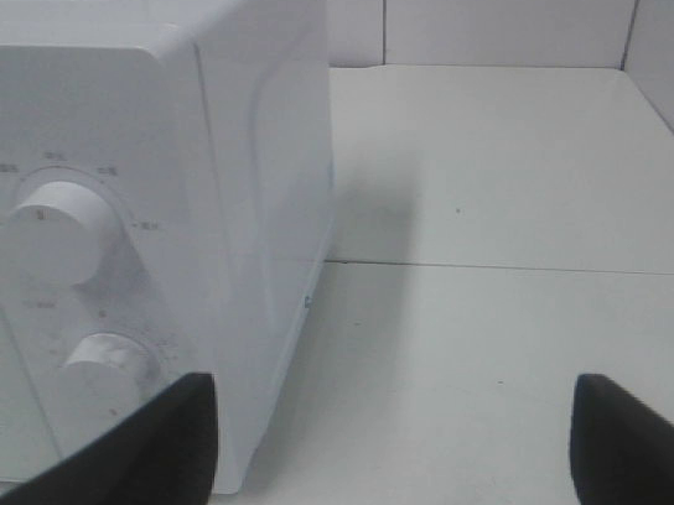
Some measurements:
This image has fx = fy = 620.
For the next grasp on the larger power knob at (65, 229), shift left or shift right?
left
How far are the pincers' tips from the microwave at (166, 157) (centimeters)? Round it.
15
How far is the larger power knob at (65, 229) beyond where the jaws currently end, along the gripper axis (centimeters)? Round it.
12
